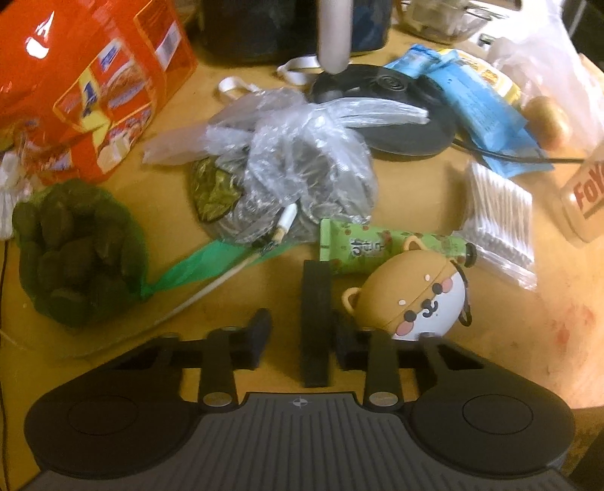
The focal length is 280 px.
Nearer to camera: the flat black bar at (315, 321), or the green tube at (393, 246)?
the flat black bar
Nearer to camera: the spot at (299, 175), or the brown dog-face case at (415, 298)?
the brown dog-face case at (415, 298)
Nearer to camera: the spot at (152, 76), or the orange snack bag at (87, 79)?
the orange snack bag at (87, 79)
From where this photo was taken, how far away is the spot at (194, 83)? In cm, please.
25.9 cm
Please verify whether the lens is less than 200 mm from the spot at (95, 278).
yes
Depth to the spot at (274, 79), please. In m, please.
0.258 m
